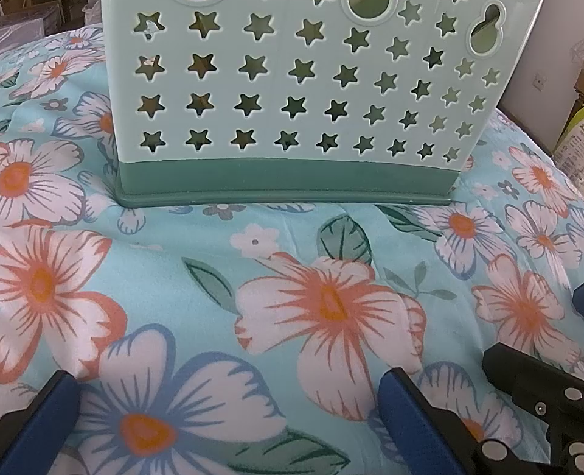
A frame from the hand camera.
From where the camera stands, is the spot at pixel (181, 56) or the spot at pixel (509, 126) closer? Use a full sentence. Of the spot at pixel (509, 126) and the spot at pixel (181, 56), the one nearer the lens is the spot at pixel (181, 56).
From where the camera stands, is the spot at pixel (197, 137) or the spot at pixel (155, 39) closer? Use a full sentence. Of the spot at pixel (155, 39) and the spot at pixel (197, 137), the one nearer the lens is the spot at pixel (155, 39).
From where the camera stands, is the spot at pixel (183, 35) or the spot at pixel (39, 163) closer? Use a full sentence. Of the spot at pixel (39, 163) and the spot at pixel (183, 35), the one nearer the lens is the spot at pixel (183, 35).
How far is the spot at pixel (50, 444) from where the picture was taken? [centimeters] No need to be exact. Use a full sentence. The camera depth at the spot at pixel (50, 444) is 7 centimetres.
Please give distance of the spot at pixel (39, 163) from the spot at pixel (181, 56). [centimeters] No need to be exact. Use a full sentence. Going straight from the spot at pixel (39, 163) to the spot at pixel (181, 56) covers 9 centimetres.
